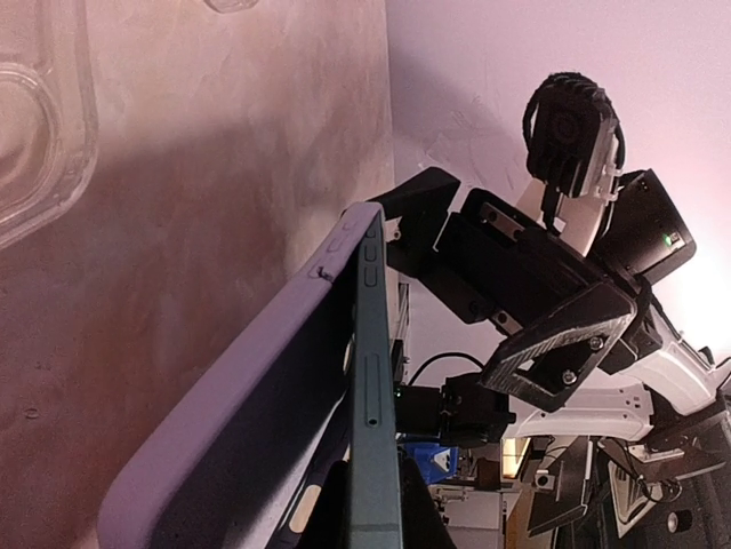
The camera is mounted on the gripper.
Question: Please report the distance between the lens and the surface at (223, 498). A rough figure will do.
Answer: 0.07 metres

Question: Quick one: depth of the surface at (382, 317)? A rough figure will do.
Answer: 0.09 metres

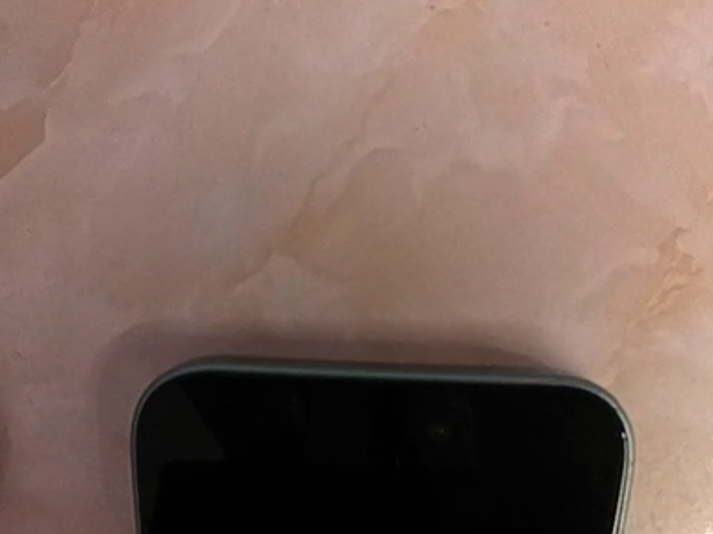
Question: Please report the distance between the lens and the surface at (573, 477). A rough figure will do.
Answer: 0.08 metres

Question: Quick one: depth of the surface at (581, 422)? A rough figure will do.
Answer: 0.08 metres

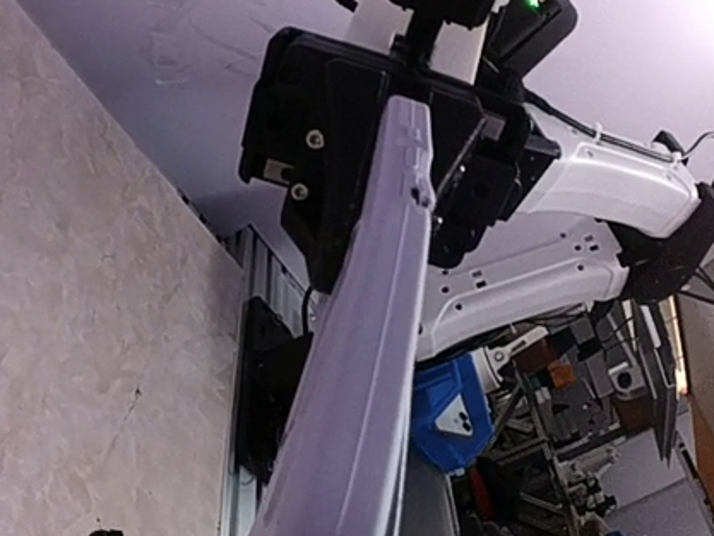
Question: Please report the distance between the lens and the surface at (579, 512). A rough figure will do.
Answer: 3.23 metres

Question: Quick one: depth of the surface at (451, 36)? A rough figure will do.
Answer: 0.21 metres

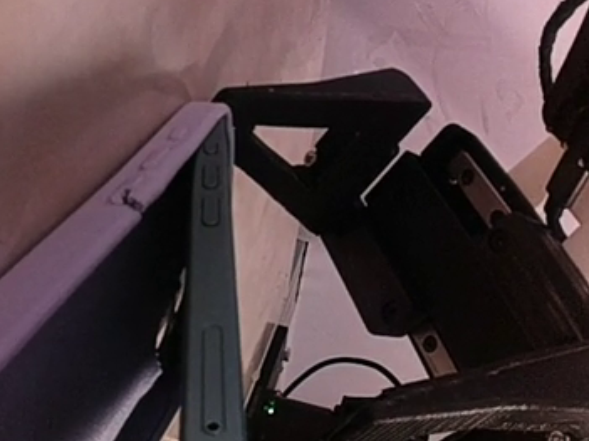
Question: Please report the distance between the lens and the surface at (279, 88). A rough figure will do.
Answer: 0.17 metres

Question: Quick one: depth of the surface at (556, 337)? A rough figure will do.
Answer: 0.16 metres

